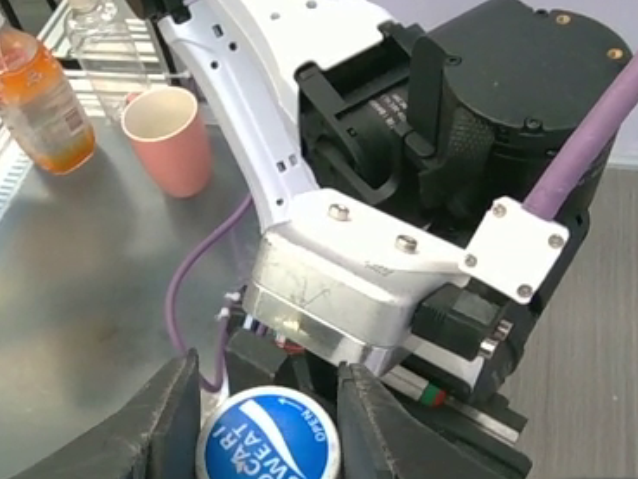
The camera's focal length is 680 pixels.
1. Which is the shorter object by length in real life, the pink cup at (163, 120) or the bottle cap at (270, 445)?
bottle cap
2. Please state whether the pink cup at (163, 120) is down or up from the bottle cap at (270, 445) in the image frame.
up
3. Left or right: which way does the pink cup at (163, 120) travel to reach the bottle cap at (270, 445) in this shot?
right
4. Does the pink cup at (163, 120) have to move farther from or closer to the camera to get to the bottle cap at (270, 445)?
closer
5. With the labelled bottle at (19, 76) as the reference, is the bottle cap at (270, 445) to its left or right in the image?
right
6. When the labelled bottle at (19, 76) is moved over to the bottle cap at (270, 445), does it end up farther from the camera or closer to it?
closer
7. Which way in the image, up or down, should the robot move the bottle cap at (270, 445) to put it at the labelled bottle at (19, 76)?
up
